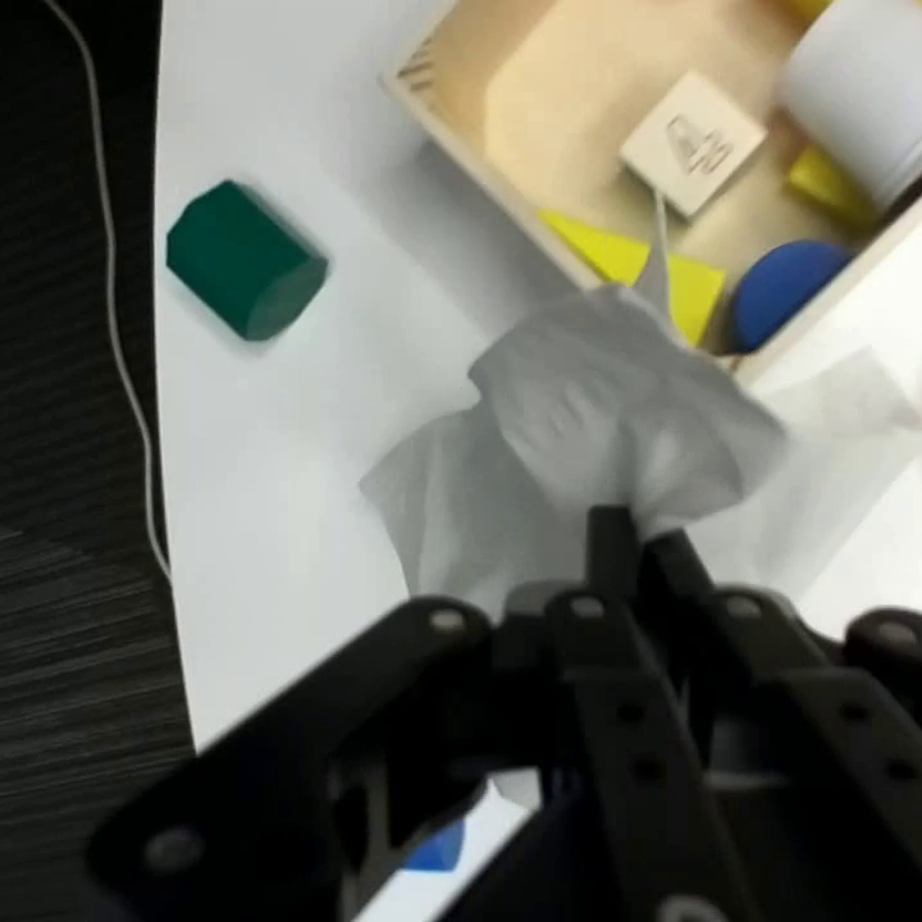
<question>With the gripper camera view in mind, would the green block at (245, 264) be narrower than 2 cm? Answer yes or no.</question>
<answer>no</answer>
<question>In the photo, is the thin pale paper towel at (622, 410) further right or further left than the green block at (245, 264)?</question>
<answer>right</answer>
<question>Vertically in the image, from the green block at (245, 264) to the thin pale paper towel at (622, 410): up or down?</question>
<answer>down</answer>
